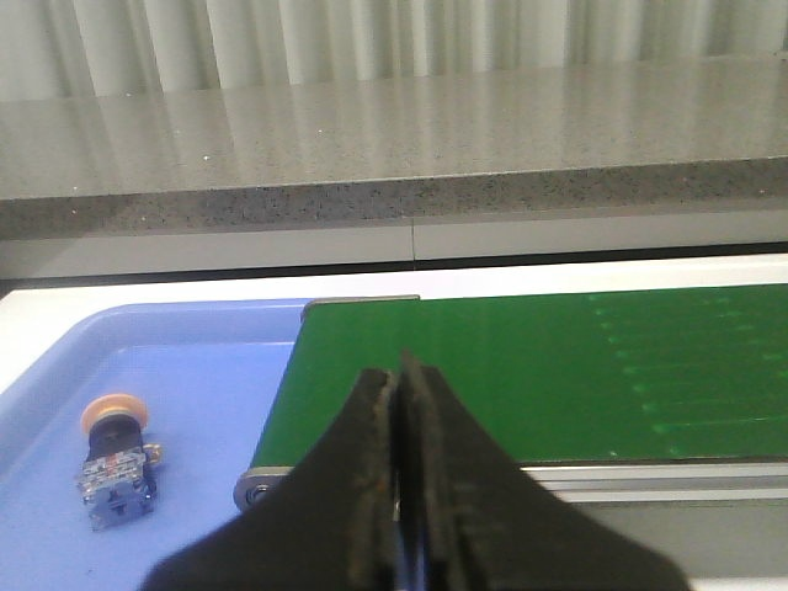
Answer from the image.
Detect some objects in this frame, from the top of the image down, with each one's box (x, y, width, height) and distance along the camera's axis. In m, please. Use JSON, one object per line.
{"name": "green board", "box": [252, 284, 536, 183], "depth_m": 0.311}
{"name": "blue tray", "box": [0, 300, 305, 291], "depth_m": 0.457}
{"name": "orange round lid", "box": [80, 393, 69, 40], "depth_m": 0.380}

